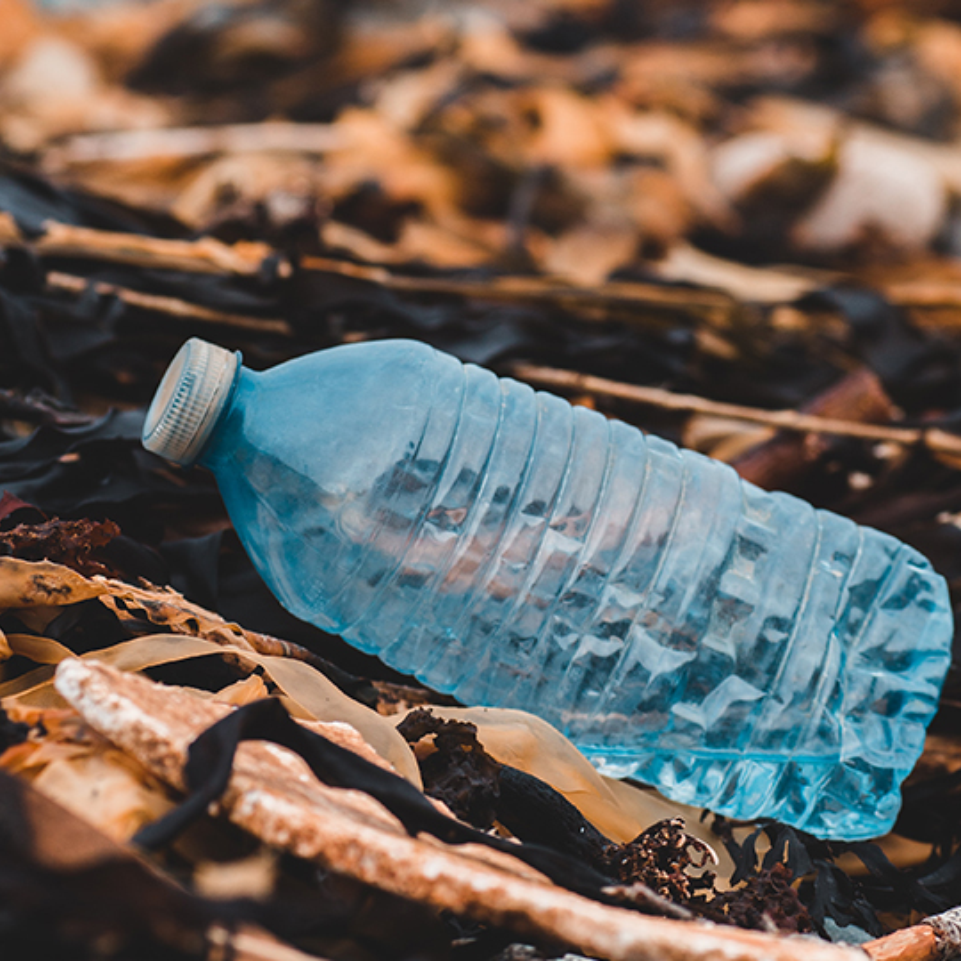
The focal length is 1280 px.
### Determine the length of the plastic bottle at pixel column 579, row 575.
21.5 cm

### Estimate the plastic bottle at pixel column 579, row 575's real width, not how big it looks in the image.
7.6 cm

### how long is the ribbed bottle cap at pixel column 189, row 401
2.8 cm

